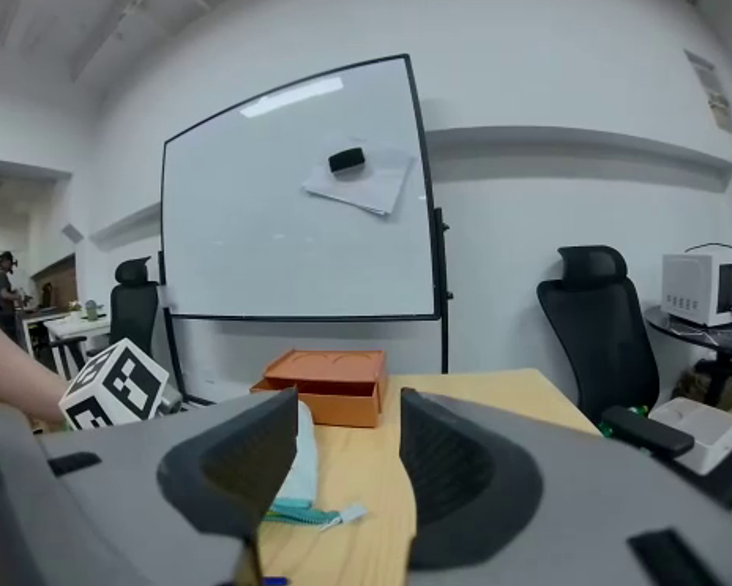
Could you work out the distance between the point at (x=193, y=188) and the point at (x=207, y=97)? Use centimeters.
63.0 centimeters
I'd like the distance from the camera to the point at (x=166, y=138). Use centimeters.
95.1 centimeters
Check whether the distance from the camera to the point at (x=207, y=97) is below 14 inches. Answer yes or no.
no
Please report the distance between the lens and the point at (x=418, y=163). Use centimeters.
63.3 centimeters
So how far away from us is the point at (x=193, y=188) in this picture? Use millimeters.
787 millimeters
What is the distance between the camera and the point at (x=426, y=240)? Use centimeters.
66.8 centimeters
